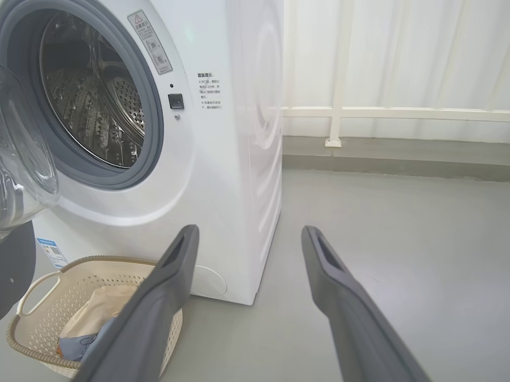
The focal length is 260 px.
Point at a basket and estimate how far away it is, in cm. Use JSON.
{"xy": [95, 272], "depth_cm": 61.8}
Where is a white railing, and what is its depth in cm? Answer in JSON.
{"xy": [338, 112], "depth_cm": 115.6}
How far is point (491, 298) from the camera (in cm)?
58.7
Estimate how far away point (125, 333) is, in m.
0.064
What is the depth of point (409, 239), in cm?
77.7
